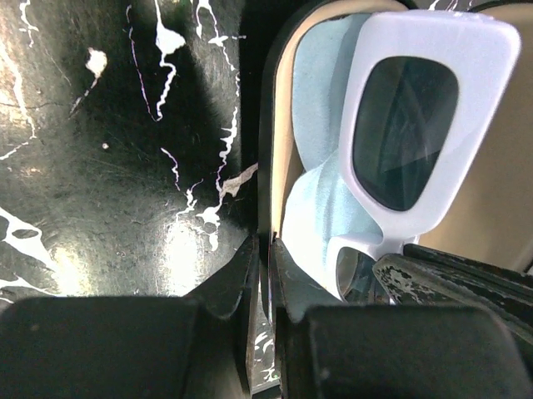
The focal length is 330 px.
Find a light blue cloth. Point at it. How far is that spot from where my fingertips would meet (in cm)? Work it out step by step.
Where the fingertips would meet: pixel (263, 244), depth ≈ 14.9 cm
Light blue cloth: pixel (322, 209), depth ≈ 14.0 cm
Forward = object depth - fingertip depth = 14.0 - 14.9 = -0.9 cm
Right of the fingertips ≈ 2.6 cm
Down from the fingertips ≈ -1.6 cm
Straight-line distance = √(forward² + right² + down²) = √((-0.9)² + 2.6² + (-1.6)²) = 3.2 cm
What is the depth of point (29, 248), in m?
0.116
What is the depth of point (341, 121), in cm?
11.6
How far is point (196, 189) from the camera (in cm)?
12.9
